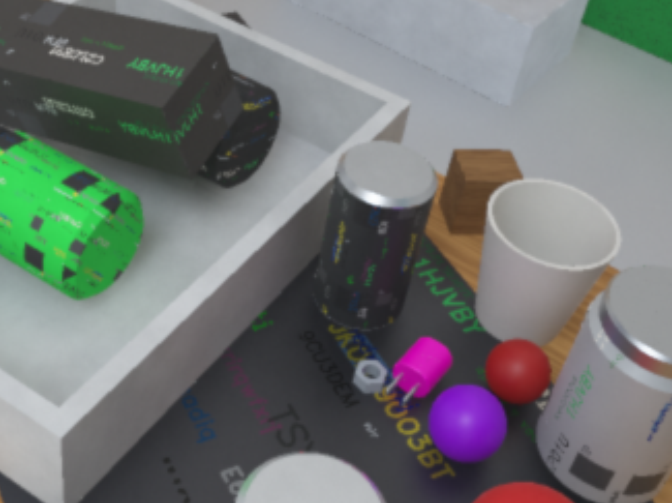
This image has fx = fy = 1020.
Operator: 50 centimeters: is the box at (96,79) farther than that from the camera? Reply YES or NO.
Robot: YES
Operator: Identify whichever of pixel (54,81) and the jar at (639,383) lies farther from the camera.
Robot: Pixel (54,81)
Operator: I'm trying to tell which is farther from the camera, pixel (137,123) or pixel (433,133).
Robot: Pixel (433,133)
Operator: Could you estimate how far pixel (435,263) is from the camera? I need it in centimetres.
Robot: 77.9 centimeters
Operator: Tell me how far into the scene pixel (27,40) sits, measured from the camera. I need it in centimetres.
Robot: 70.6 centimeters
